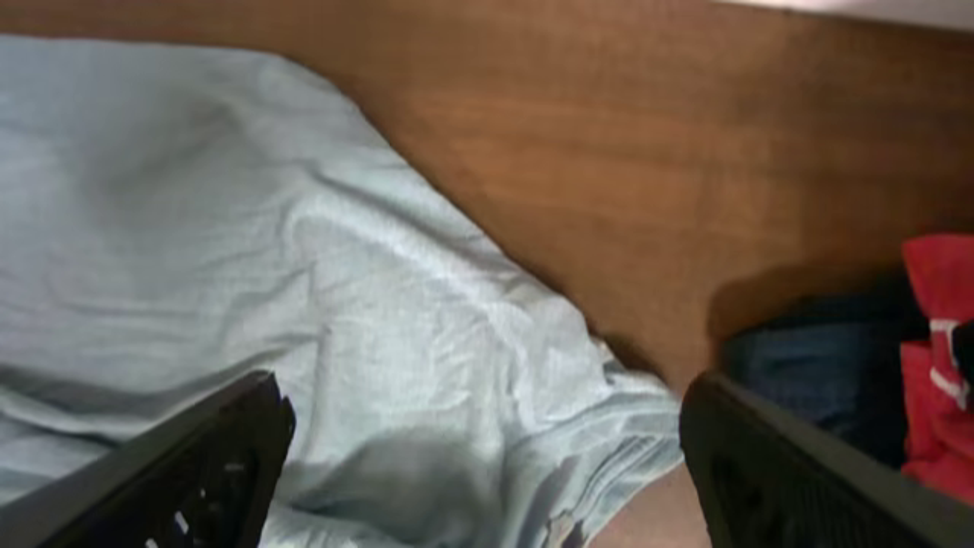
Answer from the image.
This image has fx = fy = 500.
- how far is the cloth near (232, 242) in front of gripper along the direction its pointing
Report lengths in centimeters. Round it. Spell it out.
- twenty-two centimetres
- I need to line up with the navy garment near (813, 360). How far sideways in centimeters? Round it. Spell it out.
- sixteen centimetres right
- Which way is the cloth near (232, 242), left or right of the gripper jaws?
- left
